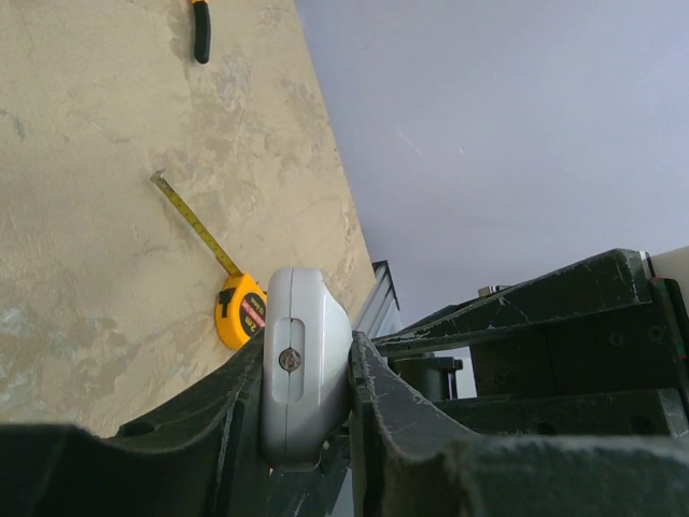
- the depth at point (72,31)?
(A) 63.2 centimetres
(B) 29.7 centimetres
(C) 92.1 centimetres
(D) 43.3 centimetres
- B
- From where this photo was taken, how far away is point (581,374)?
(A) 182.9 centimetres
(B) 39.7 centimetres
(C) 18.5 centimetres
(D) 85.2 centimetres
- C
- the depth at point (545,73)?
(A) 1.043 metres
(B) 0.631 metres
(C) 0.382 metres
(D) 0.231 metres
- B
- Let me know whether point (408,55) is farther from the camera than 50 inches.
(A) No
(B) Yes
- A
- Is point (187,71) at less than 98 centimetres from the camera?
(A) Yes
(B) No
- A
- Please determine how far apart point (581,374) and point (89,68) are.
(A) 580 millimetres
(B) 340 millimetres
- B
